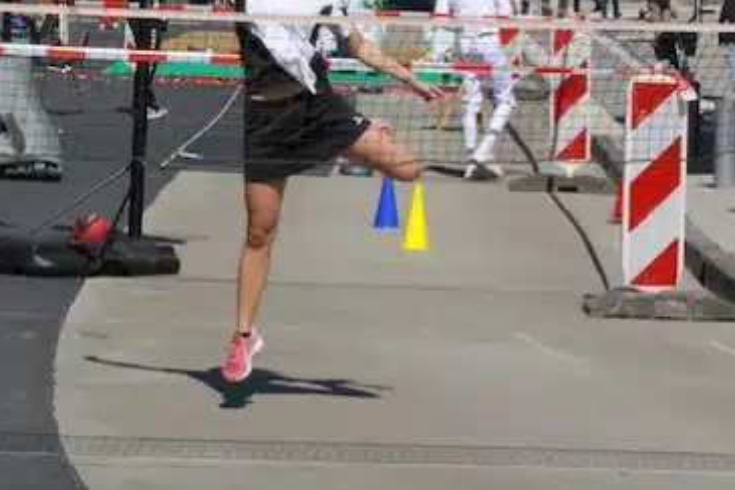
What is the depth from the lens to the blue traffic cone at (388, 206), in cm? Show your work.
Opposite edges: (386, 177), (386, 230)
Real size parallel to the image plane ≈ 32.1 cm
Apparent size = 230 - 177 = 53 px
Focal length ≈ 2600 px
Distance from the camera = focal length · real size / apparent size = 2600 · 32.1 / 53 = 1574.7 cm
